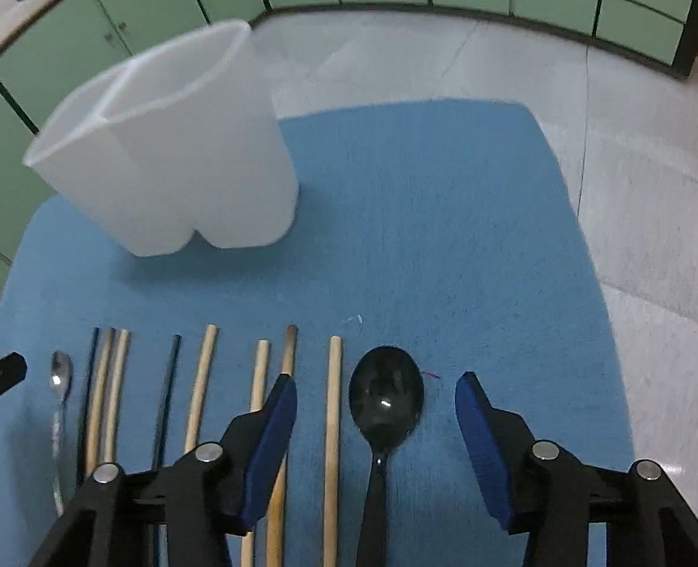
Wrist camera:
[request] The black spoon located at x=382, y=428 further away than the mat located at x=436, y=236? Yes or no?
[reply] No
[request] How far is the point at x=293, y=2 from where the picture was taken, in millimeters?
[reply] Roughly 1563 mm.
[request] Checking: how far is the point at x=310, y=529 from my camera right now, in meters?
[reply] That's 0.15 m.
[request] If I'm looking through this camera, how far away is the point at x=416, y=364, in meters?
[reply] It's about 0.18 m away.
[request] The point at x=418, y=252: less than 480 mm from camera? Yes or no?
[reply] Yes
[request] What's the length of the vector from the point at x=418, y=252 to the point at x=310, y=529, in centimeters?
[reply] The distance is about 16 cm.
